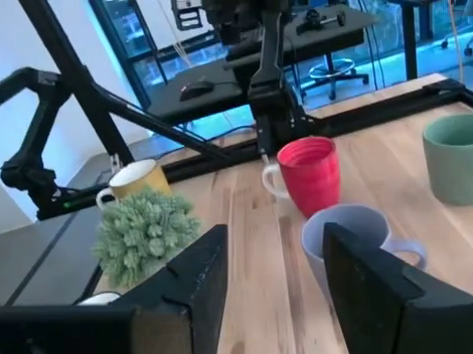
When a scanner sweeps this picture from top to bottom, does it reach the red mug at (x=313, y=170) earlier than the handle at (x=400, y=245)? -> yes
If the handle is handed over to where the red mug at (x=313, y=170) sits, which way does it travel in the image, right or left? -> left
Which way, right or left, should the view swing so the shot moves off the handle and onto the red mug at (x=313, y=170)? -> left
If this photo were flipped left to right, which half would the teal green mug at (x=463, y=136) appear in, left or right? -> left
